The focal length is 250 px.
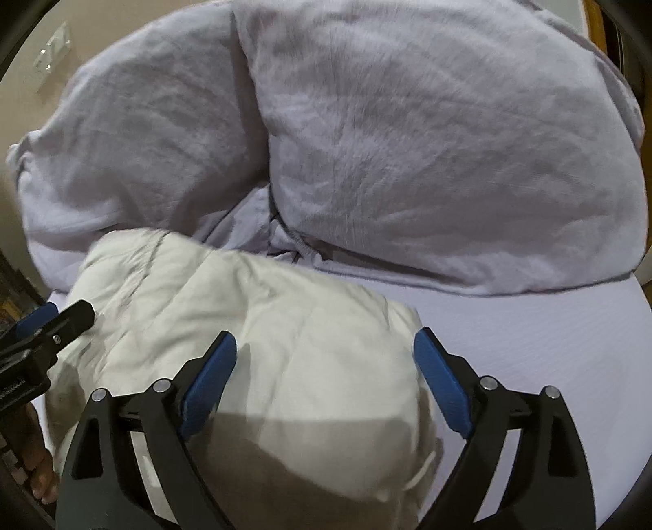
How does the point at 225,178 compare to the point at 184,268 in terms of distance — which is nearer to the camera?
the point at 184,268

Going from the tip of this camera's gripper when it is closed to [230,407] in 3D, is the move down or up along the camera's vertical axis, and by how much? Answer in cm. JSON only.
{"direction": "down", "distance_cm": 2.4}

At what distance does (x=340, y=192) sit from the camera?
0.620ft

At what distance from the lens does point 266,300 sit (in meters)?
0.141

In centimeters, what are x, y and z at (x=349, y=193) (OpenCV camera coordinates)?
(1.9, -5.5, 18.6)

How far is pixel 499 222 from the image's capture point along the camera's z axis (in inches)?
6.50

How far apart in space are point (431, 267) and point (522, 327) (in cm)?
11.2

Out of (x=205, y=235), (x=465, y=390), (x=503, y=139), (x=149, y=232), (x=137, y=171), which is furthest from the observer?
(x=205, y=235)

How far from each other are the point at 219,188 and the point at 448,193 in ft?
0.708

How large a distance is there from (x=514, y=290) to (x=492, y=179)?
0.122 m

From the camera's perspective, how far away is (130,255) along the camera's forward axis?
0.132 meters

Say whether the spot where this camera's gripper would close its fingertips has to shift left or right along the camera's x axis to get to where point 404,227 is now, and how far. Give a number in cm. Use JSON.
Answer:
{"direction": "right", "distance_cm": 6.2}

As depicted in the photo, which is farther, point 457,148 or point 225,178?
point 225,178

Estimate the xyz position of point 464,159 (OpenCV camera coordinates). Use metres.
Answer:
(0.095, -0.072, 0.140)

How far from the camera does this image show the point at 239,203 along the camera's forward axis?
257 millimetres

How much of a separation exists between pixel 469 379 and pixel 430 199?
13.4 cm

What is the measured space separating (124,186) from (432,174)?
0.948 ft

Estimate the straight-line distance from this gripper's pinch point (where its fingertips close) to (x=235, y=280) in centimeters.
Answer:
6.2

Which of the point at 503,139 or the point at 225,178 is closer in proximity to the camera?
the point at 503,139

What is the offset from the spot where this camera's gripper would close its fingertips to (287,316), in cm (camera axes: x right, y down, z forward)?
(-2.1, -0.9, 0.3)

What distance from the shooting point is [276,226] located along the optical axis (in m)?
0.263

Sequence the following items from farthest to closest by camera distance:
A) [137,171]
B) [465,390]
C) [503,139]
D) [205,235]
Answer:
[205,235] > [137,171] > [503,139] > [465,390]

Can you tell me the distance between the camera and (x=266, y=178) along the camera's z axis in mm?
262

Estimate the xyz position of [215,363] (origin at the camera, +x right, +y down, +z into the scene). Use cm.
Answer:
(-4.3, 3.9, 8.7)

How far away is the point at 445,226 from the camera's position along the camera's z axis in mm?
182

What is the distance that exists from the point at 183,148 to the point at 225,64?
93 millimetres

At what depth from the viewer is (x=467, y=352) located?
177 mm
